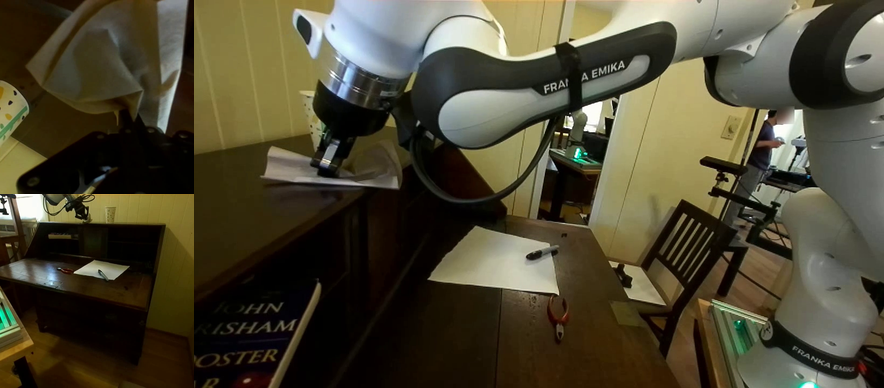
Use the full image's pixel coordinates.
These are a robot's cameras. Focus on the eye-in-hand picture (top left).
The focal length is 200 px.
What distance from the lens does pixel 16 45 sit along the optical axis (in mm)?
199

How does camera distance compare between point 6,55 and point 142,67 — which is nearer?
point 142,67

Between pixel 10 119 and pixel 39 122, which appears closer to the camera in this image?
pixel 10 119

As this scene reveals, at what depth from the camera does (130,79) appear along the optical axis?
0.142 meters

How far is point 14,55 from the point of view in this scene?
8.28 inches

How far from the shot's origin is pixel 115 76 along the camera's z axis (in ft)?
0.470

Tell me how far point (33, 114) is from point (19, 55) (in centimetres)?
9.5

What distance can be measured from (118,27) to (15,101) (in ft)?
0.537

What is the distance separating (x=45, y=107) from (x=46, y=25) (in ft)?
0.373

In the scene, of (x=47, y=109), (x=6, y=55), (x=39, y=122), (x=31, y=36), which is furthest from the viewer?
(x=39, y=122)

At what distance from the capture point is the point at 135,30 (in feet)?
0.438

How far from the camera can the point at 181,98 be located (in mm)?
147

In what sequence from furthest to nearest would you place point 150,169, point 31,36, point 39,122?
point 39,122
point 31,36
point 150,169

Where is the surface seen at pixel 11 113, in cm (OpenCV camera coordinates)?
(-10.1, 1.9, 23.3)

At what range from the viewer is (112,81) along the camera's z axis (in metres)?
0.145

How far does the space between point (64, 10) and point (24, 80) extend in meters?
0.114

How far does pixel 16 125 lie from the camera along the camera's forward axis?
248mm

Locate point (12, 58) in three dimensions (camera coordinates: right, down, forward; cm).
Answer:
(-9.4, -4.2, 21.7)

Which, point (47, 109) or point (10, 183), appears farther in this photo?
point (10, 183)

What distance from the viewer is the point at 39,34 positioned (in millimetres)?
174

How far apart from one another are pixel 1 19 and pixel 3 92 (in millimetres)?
86

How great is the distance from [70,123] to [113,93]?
4.51 inches

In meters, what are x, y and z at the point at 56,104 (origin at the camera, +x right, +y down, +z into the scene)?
(-0.049, 0.009, 0.235)
